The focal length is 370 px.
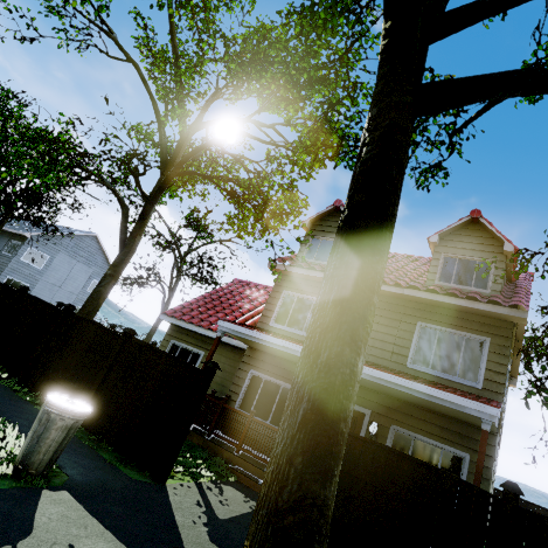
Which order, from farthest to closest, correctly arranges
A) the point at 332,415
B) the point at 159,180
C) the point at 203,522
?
the point at 159,180, the point at 203,522, the point at 332,415

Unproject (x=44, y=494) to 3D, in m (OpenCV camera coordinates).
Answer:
(-2.93, 2.83, 5.45)

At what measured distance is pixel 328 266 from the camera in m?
3.38

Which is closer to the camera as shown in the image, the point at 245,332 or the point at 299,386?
the point at 299,386

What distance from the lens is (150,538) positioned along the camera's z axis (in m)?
5.35

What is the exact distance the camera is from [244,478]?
30.7 ft

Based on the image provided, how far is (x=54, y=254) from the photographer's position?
124 feet

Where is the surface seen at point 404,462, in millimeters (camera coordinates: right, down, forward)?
(1957, 2739, 5638)

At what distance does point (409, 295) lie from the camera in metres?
11.2

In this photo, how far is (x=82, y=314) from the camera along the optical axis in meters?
15.5

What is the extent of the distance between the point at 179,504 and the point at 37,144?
12020 mm

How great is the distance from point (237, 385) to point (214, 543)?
24.3ft

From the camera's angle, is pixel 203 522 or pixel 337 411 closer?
pixel 337 411

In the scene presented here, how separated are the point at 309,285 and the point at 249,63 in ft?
32.4

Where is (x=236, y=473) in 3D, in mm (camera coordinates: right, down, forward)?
(-816, 4685, 9487)

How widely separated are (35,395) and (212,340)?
22.2ft

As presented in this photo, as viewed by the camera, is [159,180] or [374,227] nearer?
[374,227]

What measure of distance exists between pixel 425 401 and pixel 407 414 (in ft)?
5.65

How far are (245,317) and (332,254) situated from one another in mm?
12950

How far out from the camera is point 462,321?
1062cm

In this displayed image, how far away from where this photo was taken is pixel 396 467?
5.66 m

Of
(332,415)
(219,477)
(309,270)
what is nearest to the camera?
(332,415)

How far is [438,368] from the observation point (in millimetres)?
10470
